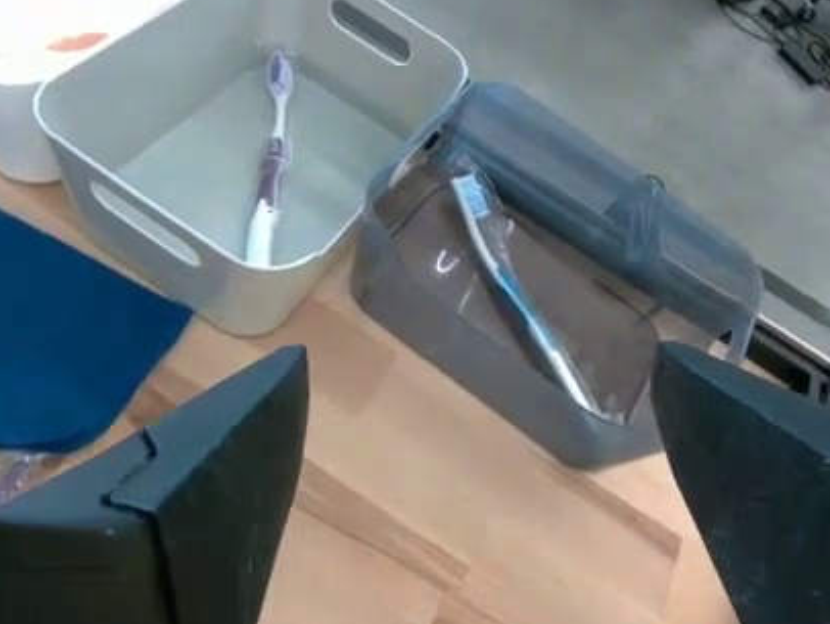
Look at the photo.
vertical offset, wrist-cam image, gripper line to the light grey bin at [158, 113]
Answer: Up 0.005 metres
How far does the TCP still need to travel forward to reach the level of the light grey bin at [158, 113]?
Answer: About 0.278 metres
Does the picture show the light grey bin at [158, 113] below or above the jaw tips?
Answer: Above
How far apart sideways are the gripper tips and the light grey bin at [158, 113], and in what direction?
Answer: Left 0.164 metres
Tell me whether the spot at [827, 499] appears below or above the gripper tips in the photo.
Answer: Below
